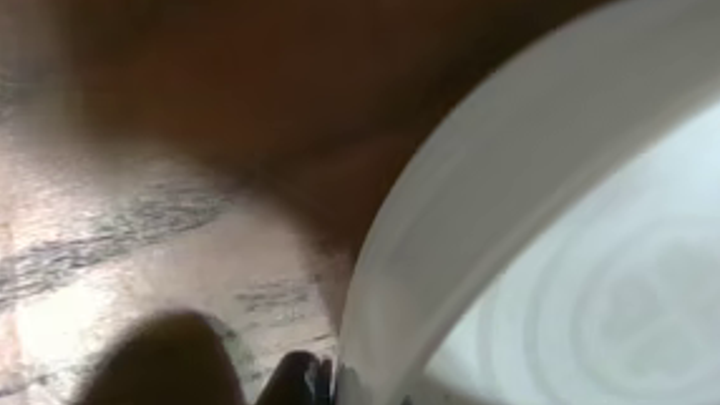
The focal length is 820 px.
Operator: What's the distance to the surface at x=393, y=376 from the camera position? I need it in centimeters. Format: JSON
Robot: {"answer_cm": 9}
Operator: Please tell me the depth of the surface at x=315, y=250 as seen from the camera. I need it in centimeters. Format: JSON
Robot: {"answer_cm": 11}
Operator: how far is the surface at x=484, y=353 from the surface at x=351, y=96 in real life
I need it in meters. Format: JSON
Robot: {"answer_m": 0.04}
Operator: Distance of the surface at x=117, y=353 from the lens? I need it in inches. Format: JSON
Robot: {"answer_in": 5}
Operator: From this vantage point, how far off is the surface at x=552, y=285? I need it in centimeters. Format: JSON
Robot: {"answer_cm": 12}
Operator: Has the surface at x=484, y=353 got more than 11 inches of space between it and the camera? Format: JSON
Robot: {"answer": false}
